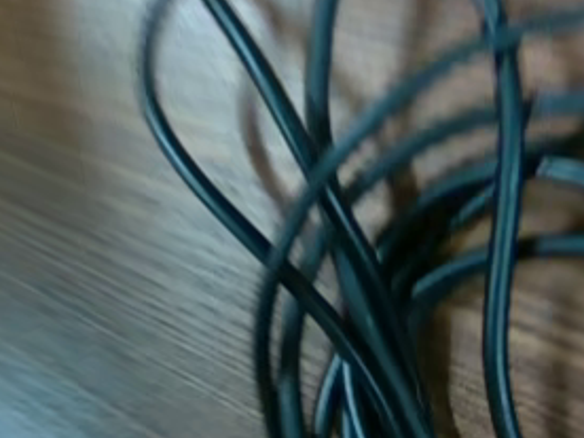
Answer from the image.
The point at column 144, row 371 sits 13.9 cm from the camera.
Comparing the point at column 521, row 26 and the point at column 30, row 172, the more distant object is the point at column 30, row 172.
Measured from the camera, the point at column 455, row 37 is 12.8 cm away.
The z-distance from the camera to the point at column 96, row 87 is 15.0 cm.
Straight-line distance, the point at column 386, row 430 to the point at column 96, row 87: 9.3 cm.
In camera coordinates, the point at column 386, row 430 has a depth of 12.1 cm.
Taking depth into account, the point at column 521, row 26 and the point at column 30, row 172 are 10.4 cm apart.
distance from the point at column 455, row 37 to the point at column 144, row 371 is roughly 8.6 cm
